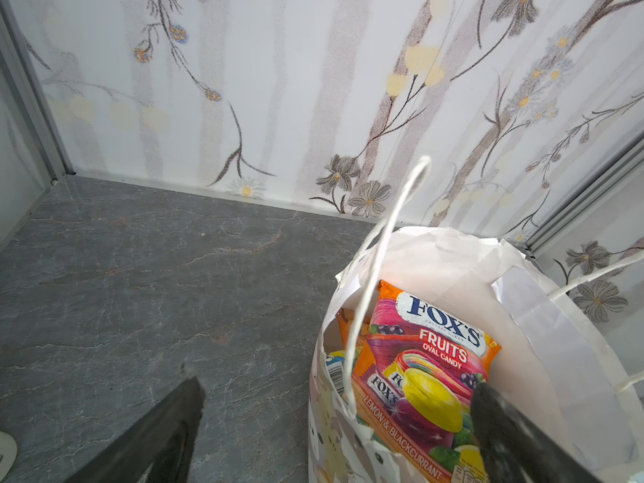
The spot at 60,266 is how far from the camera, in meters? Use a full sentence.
From the lens, the spot at 60,266 is about 0.383 m away.

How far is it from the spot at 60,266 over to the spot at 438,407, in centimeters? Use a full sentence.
The 3D distance between the spot at 60,266 and the spot at 438,407 comes to 48.3 cm.

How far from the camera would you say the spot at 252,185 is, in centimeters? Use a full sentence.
The spot at 252,185 sits 58.5 cm from the camera.

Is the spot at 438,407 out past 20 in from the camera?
no

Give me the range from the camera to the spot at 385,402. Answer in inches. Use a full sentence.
The camera is separated from the spot at 385,402 by 7.9 in.

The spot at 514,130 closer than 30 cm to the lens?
no

